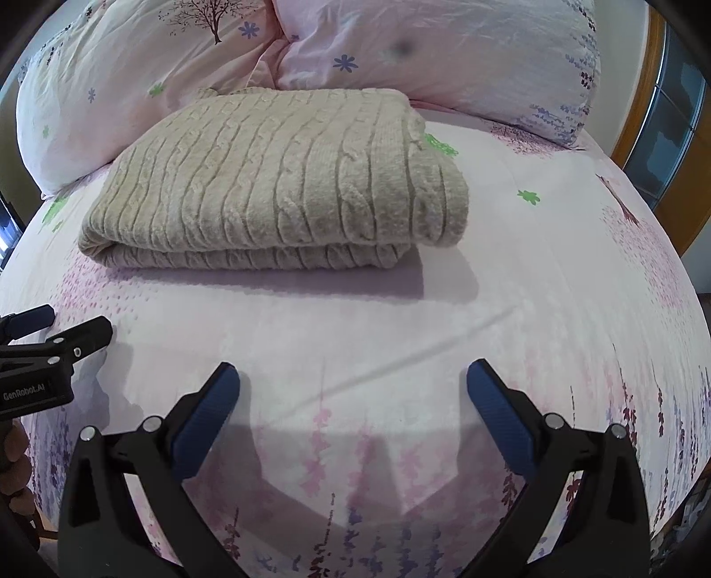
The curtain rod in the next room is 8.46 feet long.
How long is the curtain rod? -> The curtain rod is 8.46 feet long.
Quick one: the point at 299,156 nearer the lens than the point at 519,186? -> Yes
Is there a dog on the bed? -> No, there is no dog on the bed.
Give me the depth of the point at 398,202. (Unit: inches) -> 3.8 in
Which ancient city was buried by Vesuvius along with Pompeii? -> Herculaneum
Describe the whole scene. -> A bed is covered with a pale sheet printed with plants and flowers, with matching pillows at the back. A folded, ribbed beige knit lies in front of the pillows. Dark gripper fingers reach in from the bottom, and part of another black device with a hand is at the left edge.
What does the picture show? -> A folded beige cable-knit item lies on a bed with patterned bedding, seen from above a pair of dark gripper fingers.
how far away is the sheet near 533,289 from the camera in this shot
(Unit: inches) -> 5.3 in
